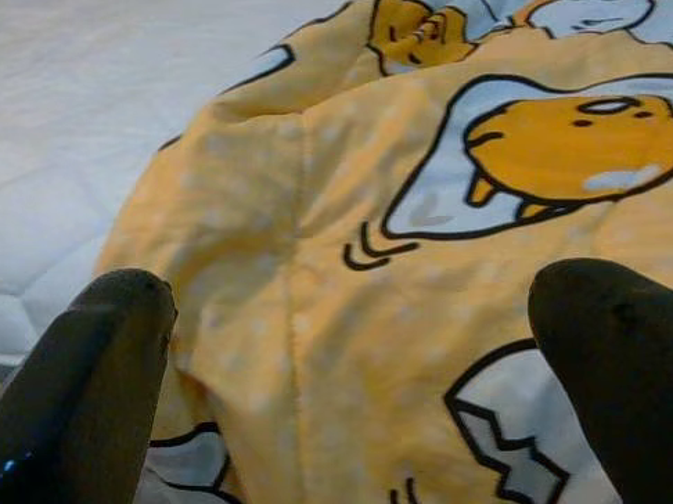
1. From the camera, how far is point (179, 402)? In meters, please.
0.308 m
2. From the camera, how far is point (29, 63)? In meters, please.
0.708 m
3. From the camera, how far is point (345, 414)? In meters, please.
0.297 m
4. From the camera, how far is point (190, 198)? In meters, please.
0.311 m
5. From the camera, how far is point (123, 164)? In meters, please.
0.468 m
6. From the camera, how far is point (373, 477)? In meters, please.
0.295 m
